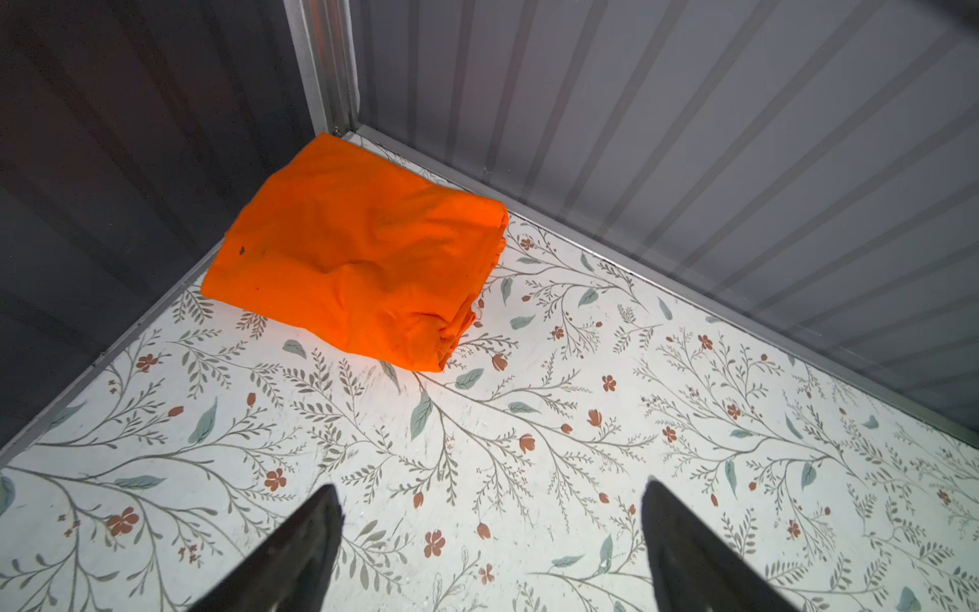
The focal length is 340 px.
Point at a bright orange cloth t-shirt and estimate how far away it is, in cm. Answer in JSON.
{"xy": [358, 253], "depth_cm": 32.8}
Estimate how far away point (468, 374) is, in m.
0.327
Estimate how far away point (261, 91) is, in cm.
35.4
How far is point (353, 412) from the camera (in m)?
0.290
